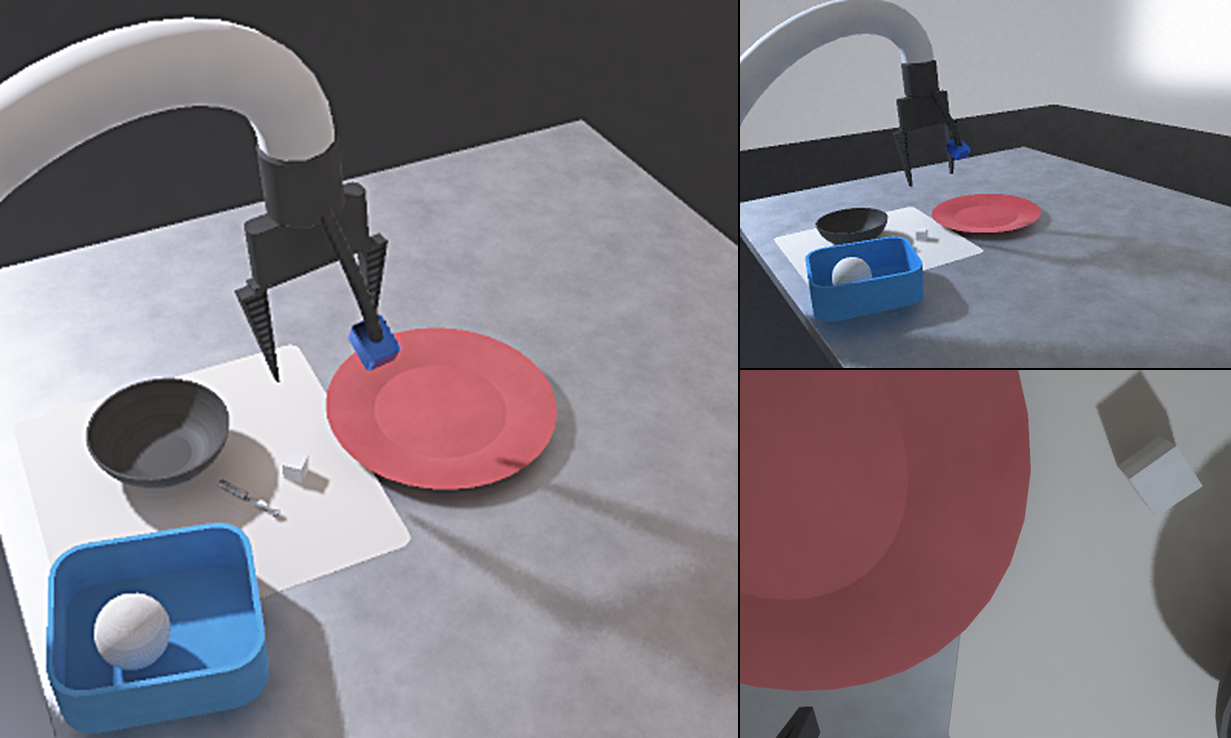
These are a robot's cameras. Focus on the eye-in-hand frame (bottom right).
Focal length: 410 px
Input: When you look at this photo, can you tell me which of the two, the plate @ <873, 516> or the spot at pixel <921, 719>, is positioned farther away from the camera that took it?
Output: The spot at pixel <921, 719>.
Input: How far is the spot at pixel <976, 658> from me, looking through this camera?
Output: Approx. 9.4 inches.
Input: Which lies at the greater depth: the block @ <1160, 475> or the spot at pixel <1077, 667>?
Output: The spot at pixel <1077, 667>.
Input: How far back from the lens is the spot at pixel <1067, 584>?
Output: Approx. 8.4 inches.
Input: What is the distance between the camera and the spot at pixel <989, 528>?
Output: Approx. 7.3 inches.
Input: Estimate the camera's range to the spot at pixel <925, 371>.
Output: Approx. 6.4 inches.
Input: If I drew a straight line from the block @ <1160, 475> to the plate @ <873, 516>, how long would it be?
Output: Approx. 5.1 inches.
Input: The spot at pixel <874, 679> closer than 20 inches to the lens? Return a boolean.
Output: True
